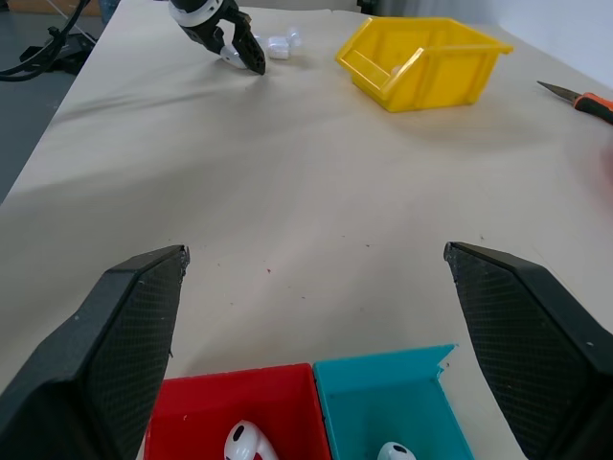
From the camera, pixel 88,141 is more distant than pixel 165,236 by 8.4 centimeters.
